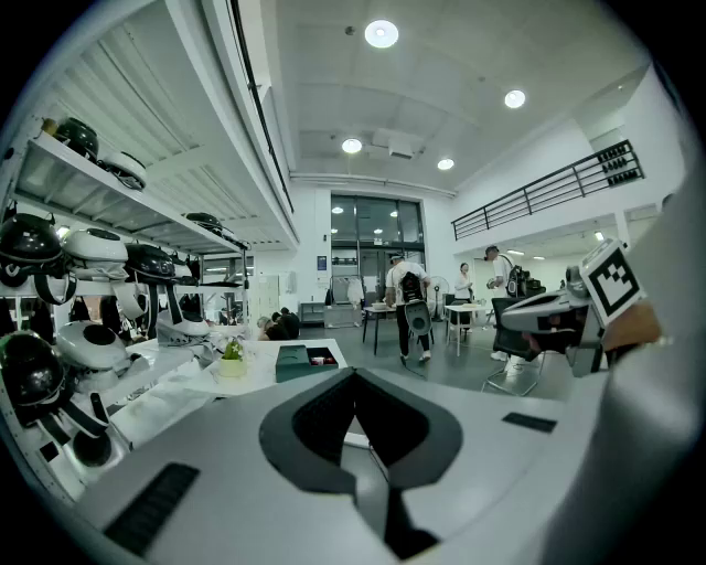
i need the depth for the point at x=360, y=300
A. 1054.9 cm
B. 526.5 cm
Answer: B. 526.5 cm
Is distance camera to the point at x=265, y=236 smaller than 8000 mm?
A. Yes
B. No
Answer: A. Yes
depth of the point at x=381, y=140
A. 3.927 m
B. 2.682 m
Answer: A. 3.927 m
